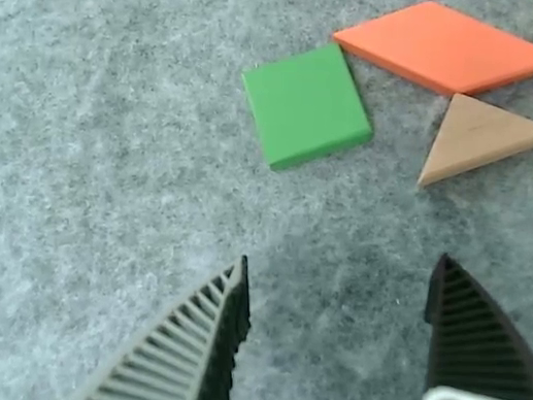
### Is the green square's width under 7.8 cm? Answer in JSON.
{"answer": true}

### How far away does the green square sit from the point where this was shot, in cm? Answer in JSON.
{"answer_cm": 14}

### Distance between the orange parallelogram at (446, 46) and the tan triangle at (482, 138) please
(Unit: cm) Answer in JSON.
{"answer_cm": 3}

